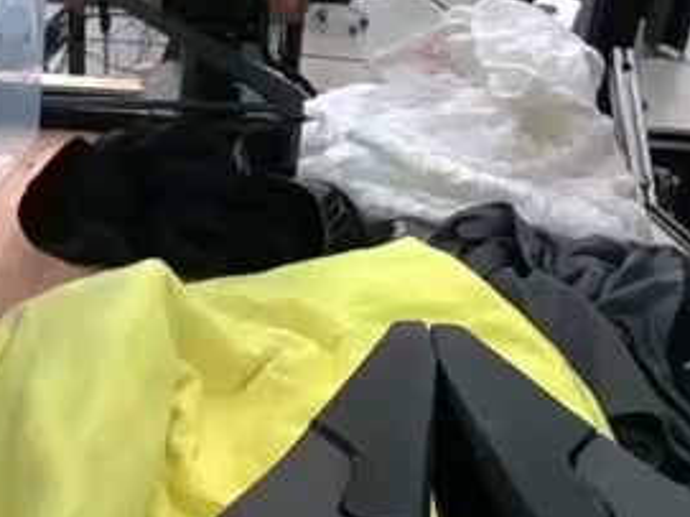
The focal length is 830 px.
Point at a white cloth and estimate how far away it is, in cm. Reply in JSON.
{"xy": [469, 128], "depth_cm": 61.4}
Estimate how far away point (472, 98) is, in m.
0.634
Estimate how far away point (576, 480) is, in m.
0.065
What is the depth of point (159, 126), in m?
0.558
